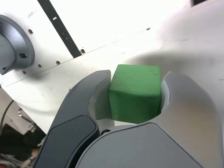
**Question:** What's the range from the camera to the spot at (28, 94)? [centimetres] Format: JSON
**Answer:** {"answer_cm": 35.8}

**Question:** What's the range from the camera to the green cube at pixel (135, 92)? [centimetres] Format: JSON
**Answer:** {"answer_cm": 10.1}

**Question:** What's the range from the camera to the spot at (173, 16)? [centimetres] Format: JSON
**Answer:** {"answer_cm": 16.5}

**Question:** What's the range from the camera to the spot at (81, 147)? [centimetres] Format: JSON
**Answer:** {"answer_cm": 6.2}

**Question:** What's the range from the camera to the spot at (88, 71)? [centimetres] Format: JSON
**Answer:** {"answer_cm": 25.3}

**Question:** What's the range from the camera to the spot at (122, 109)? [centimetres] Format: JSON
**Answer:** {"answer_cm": 11.5}

